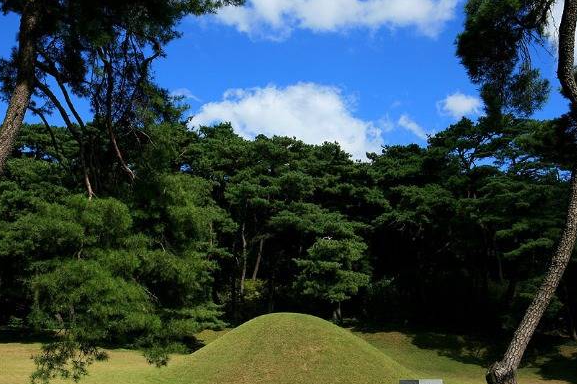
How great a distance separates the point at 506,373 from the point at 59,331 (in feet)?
22.8

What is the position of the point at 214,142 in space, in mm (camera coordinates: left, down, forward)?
(5080, -3395, 40550)

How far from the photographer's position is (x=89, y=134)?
985cm

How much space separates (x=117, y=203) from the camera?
8349 millimetres

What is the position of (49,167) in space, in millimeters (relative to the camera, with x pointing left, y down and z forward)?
(13496, -1383, 33243)

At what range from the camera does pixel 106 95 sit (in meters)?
10.1

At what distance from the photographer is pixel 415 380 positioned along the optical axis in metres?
18.3

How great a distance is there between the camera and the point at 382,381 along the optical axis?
66.9ft

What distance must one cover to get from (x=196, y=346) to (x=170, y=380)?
1385cm

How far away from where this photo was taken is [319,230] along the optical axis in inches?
1421

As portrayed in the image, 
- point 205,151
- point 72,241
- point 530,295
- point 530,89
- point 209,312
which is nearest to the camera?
point 72,241

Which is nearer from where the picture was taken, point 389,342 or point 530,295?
point 530,295

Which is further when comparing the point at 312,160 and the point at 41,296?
the point at 312,160

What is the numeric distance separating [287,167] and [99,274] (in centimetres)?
3132

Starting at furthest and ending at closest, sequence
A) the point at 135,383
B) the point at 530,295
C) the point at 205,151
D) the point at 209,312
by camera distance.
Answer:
the point at 205,151 > the point at 209,312 > the point at 530,295 > the point at 135,383

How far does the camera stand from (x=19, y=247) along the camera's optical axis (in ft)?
101

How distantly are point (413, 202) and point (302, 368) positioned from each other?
17.3m

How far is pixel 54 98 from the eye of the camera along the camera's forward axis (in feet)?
31.1

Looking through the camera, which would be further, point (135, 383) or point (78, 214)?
point (135, 383)

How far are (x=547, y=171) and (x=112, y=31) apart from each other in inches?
1068

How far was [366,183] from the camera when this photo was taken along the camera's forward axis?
40.0 m

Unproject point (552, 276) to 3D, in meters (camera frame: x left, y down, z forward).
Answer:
(-3.61, 1.16, 8.16)

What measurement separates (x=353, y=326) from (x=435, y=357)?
774 centimetres
